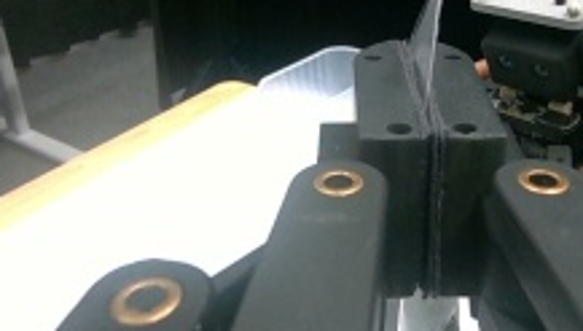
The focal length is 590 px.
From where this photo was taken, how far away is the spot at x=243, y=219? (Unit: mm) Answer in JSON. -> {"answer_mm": 520}
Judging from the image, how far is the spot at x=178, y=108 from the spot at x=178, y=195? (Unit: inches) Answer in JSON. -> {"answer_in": 7.6}
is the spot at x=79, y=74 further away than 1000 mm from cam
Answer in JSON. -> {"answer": true}
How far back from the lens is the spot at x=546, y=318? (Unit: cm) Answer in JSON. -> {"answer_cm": 6.1}
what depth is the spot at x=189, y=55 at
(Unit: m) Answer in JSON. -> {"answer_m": 1.680}
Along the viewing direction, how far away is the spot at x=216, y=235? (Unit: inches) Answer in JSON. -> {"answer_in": 19.8}
